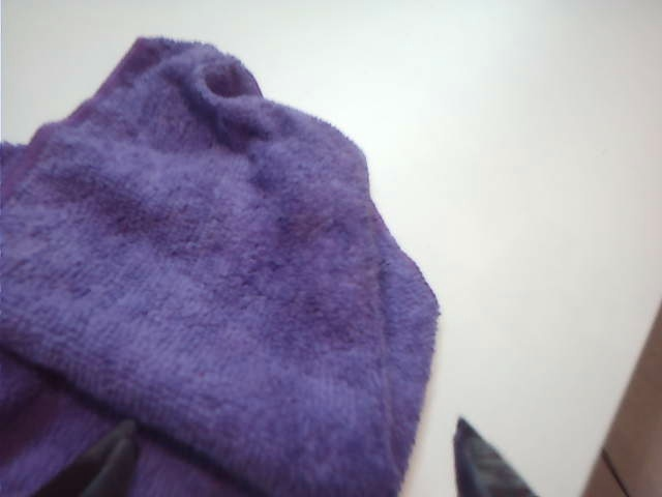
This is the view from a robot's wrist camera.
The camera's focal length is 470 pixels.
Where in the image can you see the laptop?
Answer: I can't find the laptop in this picture.
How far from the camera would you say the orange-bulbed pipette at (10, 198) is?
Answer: I can't spot any orange-bulbed pipette.
